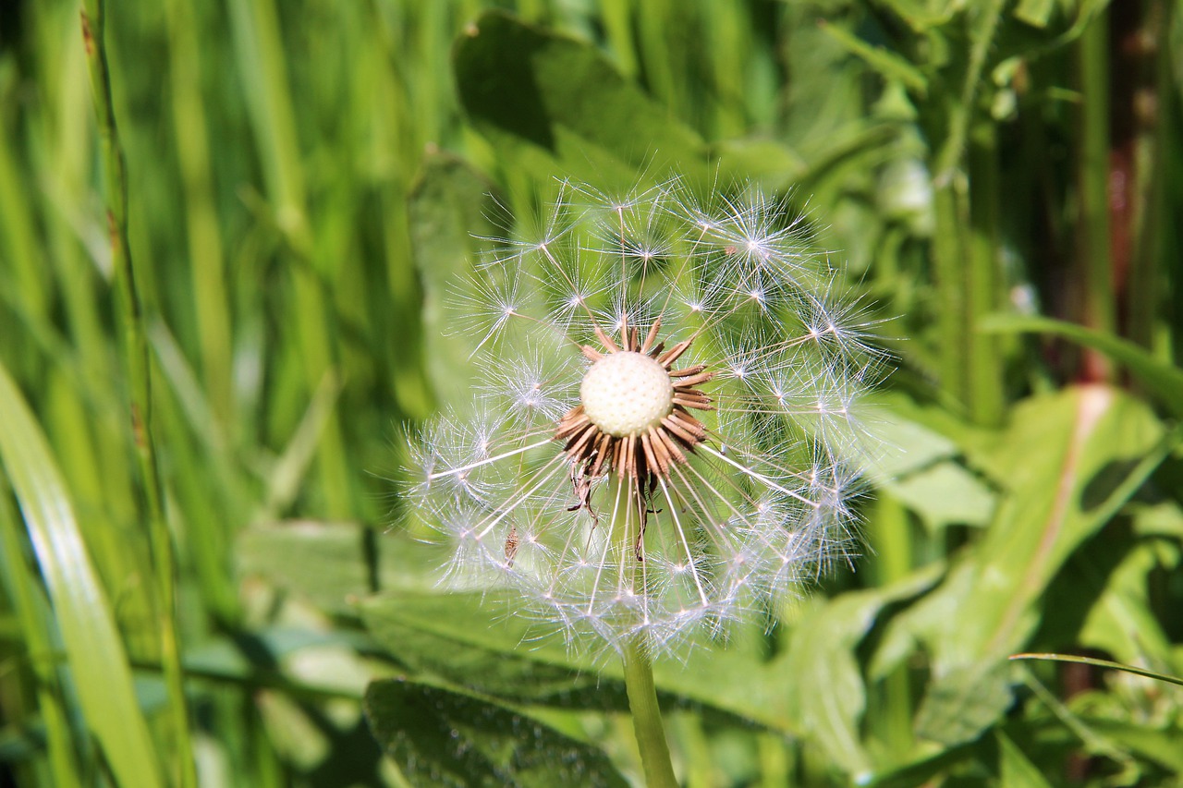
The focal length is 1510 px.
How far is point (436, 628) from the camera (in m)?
0.158
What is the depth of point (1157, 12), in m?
0.176
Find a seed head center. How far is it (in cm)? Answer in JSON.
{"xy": [626, 393], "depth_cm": 14.0}
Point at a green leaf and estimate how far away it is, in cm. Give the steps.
Position in the image: (562, 666)
Edge pixels: (367, 624), (786, 702)
Size in the image = sqrt((786 - 367)**2 + (702 - 624)**2) = 426 px
Physical size ~ 4.6 cm
Depth = focal length * physical size / size in the image = 1510 * 4.6 / 426 = 16.3 cm
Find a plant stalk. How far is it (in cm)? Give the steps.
Position in the image: (639, 648)
Edge pixels: (620, 481), (655, 787)
Size in the image = sqrt((655 - 620)**2 + (787 - 481)**2) = 308 px
Physical size ~ 2.8 cm
Depth = focal length * physical size / size in the image = 1510 * 2.8 / 308 = 13.7 cm
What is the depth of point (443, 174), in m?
0.185
